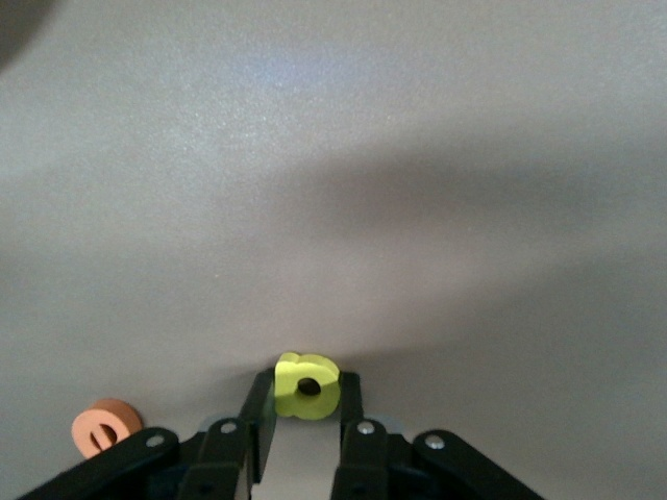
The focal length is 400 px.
Which lies at a shorter distance from the camera: point 364,479 or point 105,420? Answer in a sentence.
Point 364,479 is nearer.
Work out how far point 617,438 is from the camera's viewpoint. (Unit: mm) Answer in a sentence.
That's 152 mm.
Estimate the camera's range to point 133,351. (Unit: mm) Tell me briefly.
Somewhere near 161 mm.
How far is point 617,438 away from point 616,343 in mm? Tell me briefly.
Around 39 mm, point to point.
